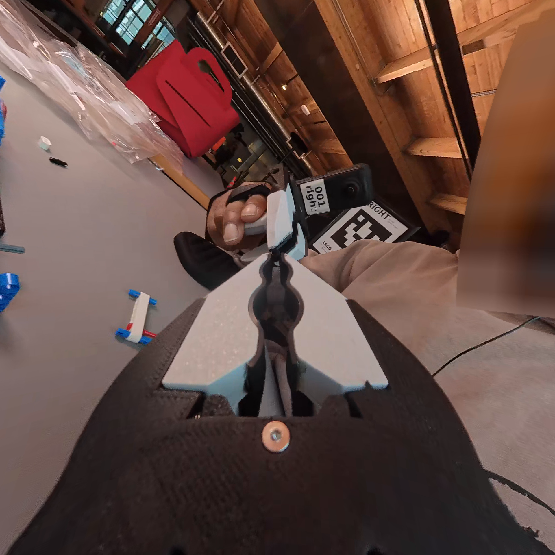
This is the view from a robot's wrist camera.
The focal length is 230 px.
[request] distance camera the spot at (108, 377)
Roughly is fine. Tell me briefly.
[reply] The spot at (108, 377) has a depth from the camera of 14 centimetres.
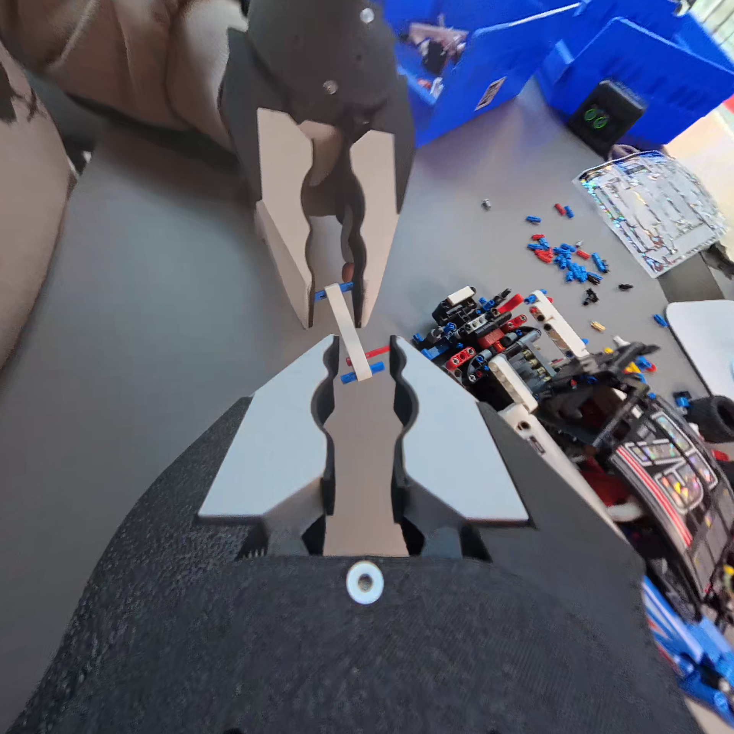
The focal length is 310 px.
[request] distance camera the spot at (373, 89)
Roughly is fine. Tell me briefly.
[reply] The spot at (373, 89) has a depth from the camera of 15 centimetres.
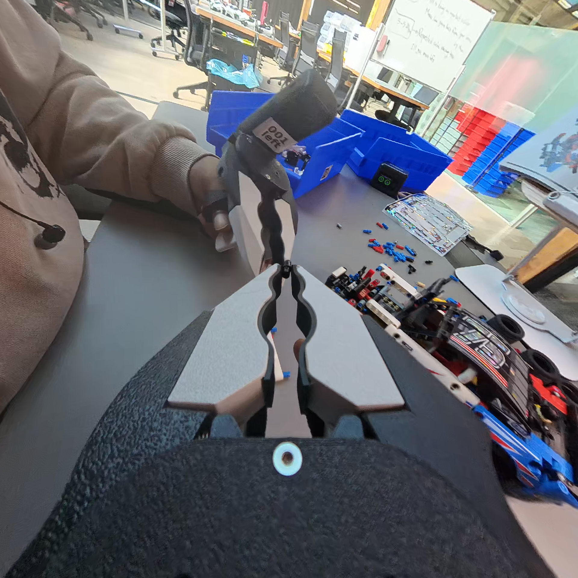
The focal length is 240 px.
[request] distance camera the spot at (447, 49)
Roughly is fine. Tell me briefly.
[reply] The spot at (447, 49) has a depth from the camera of 231 centimetres.
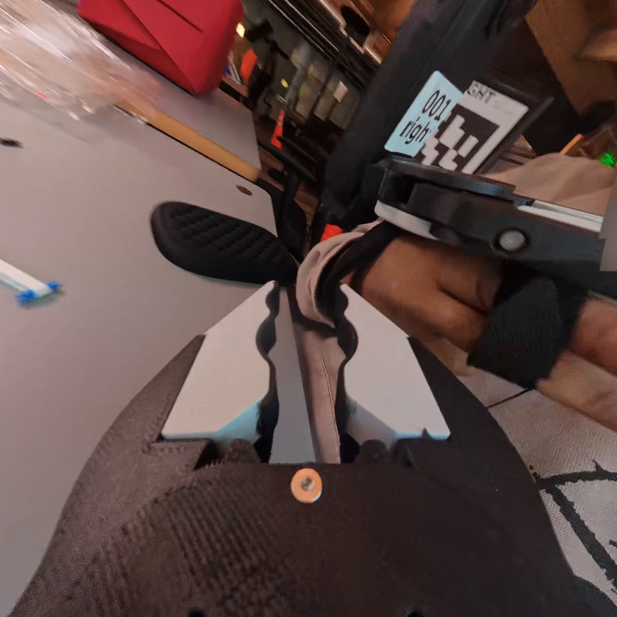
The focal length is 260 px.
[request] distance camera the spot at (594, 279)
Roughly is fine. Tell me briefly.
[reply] The spot at (594, 279) has a depth from the camera of 7 centimetres.
